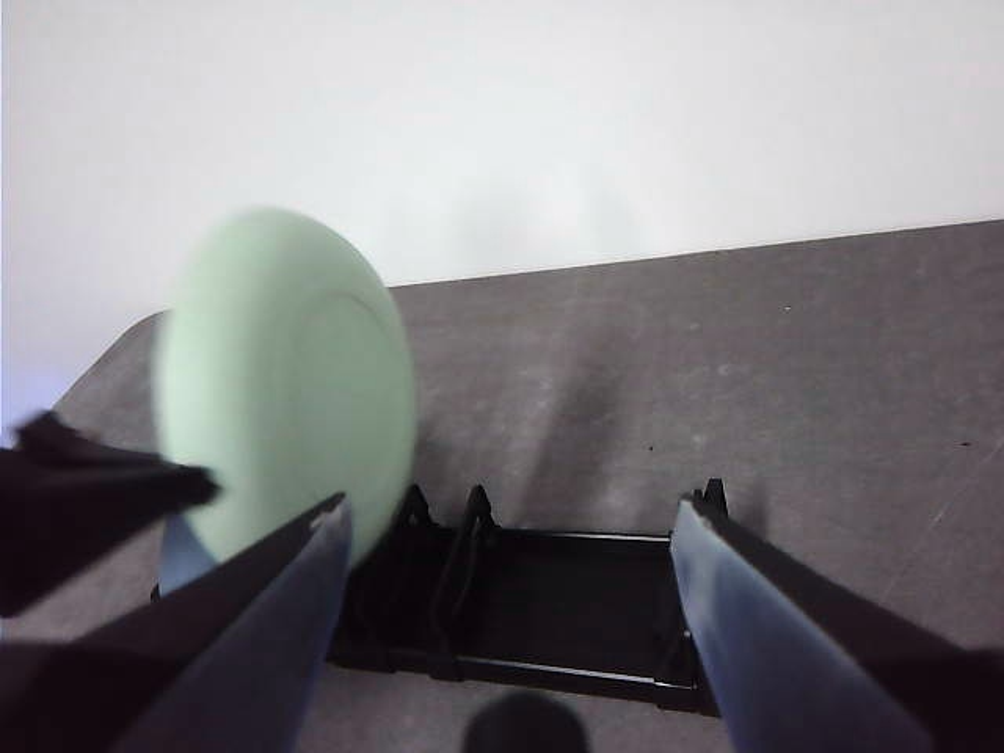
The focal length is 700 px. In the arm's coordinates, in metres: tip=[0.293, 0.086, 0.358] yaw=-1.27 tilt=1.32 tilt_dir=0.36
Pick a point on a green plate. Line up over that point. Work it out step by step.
Green plate: pixel (283, 383)
Going straight down, the gripper lands: below the picture
Offset right in the picture ≈ -0.138 m
Offset up in the picture ≈ 0.190 m
Picture right, in the arm's axes = (cos(yaw), sin(yaw)) = (cos(-1.27), sin(-1.27)) = (0.296, -0.955)
Picture up, in the arm's axes = (-sin(yaw), cos(yaw)) = (0.955, 0.296)
Move = offset right × picture right + offset up × picture up = -0.138 × (0.296, -0.955) + 0.190 × (0.955, 0.296) = (0.141, 0.188) m
Goal = tip + move = (0.293, 0.086) + (0.141, 0.188) = (0.434, 0.274) m
Length of the move = √(0.141² + 0.188²) = 0.235 m
Lined up to begin with (within 0.02 m)? 0.235 ≥ 0.02, so no
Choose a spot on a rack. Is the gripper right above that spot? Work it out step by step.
Rack: pixel (534, 604)
Going straight down, the gripper lands: below the picture
Offset right in the picture ≈ -0.061 m
Offset up in the picture ≈ 0.222 m
Picture right, in the arm's axes = (cos(yaw), sin(yaw)) = (cos(-1.27), sin(-1.27)) = (0.296, -0.955)
Picture up, in the arm's axes = (-sin(yaw), cos(yaw)) = (0.955, 0.296)
Move = offset right × picture right + offset up × picture up = -0.061 × (0.296, -0.955) + 0.222 × (0.955, 0.296) = (0.194, 0.124) m
Goal = tip + move = (0.293, 0.086) + (0.194, 0.124) = (0.487, 0.210) m
Length of the move = √(0.194² + 0.124²) = 0.230 m
Lined up (within 0.02 m)? 0.230 ≥ 0.02, so no
